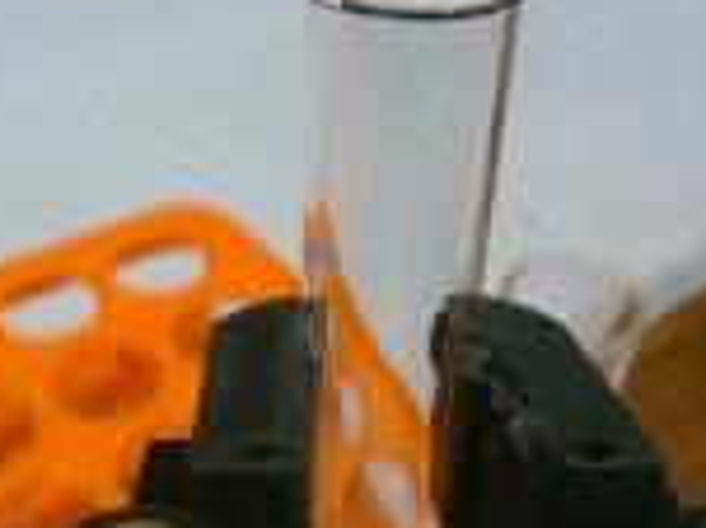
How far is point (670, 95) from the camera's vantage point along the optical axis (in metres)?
0.355

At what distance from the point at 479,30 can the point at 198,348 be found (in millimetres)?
124

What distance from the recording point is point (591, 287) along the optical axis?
270mm

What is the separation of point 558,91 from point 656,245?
0.084 m

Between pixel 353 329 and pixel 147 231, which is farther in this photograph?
pixel 147 231

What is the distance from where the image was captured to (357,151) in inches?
2.77

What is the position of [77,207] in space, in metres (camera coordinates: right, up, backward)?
(-0.077, 0.015, -0.282)

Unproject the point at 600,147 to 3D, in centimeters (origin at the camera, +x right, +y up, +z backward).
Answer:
(7.6, 3.5, -32.5)

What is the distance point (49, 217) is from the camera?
0.278m

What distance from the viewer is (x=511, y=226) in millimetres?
290

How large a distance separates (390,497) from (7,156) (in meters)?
0.244

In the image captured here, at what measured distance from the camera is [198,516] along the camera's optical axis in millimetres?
74

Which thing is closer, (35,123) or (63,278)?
(63,278)

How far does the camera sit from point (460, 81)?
0.068 meters

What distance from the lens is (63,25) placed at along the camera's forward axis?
367 mm

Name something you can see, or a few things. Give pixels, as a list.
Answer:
- clear glass test tube (409, 142)

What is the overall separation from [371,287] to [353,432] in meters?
0.014

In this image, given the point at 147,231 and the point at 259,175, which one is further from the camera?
the point at 259,175
